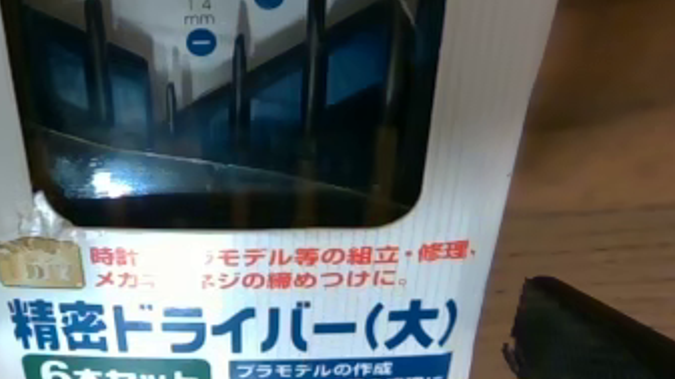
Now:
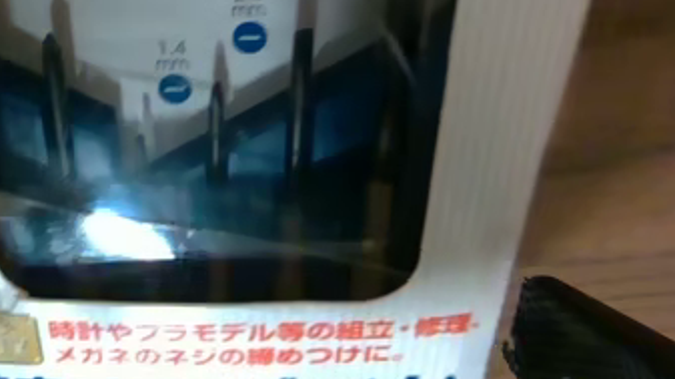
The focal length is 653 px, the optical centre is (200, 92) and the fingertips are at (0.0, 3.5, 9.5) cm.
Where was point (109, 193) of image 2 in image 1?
[143, 134]
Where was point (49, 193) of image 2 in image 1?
[90, 134]
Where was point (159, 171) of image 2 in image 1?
[188, 115]
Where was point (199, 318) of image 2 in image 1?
[224, 244]
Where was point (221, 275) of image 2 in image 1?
[243, 205]
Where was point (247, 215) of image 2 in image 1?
[267, 153]
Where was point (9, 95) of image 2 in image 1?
[55, 47]
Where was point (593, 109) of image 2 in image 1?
[582, 67]
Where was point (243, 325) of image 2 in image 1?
[263, 251]
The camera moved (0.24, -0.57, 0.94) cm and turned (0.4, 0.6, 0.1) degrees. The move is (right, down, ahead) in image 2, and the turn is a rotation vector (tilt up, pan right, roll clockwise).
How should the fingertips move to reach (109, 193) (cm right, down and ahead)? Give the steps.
In image 1: (143, 134)
Lens distortion: small
Without the rotation = (143, 134) rotated by (-0.4, -0.6, -0.1) degrees = (136, 139)
Shift in y = 139 - 193 = -54 px
Pixels from centre = 139 - 92 = 47 px
Depth = (focal length · move down - pixels from centre · move ahead) / shift = (653 · (-0.57) - 47 · 0.94) / (-54) = (-372.21 - 44.18) / (-54) = -416.39 / (-54) = 7.7 cm
Right of the camera = (x - centre x) · depth / focal length = (109 - 200) · 7.7 / 653 = -1.1 cm
Down from the camera = (y - centre y) · depth / focal length = (193 - 92) · 7.7 / 653 = 1.2 cm
Offset = (right, down, depth) - fingertips = (-1.1, 1.2, 7.7) - (0.0, 3.5, 9.5) = (-1.1, -2.3, -1.8) cm
Between the fingers? no
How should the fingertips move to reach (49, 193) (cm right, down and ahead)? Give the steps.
In image 1: (90, 134)
Lens distortion: small
Without the rotation = (90, 134) rotated by (-0.4, -0.6, -0.1) degrees = (83, 139)
Shift in y = 139 - 193 = -54 px
Pixels from centre = 139 - 92 = 47 px
Depth = (focal length · move down - pixels from centre · move ahead) / shift = (653 · (-0.57) - 47 · 0.94) / (-54) = (-372.21 - 44.18) / (-54) = -416.39 / (-54) = 7.7 cm
Right of the camera = (x - centre x) · depth / focal length = (49 - 200) · 7.7 / 653 = -1.8 cm
Down from the camera = (y - centre y) · depth / focal length = (193 - 92) · 7.7 / 653 = 1.2 cm
Offset = (right, down, depth) - fingertips = (-1.8, 1.2, 7.7) - (0.0, 3.5, 9.5) = (-1.8, -2.3, -1.8) cm
Between the fingers? no
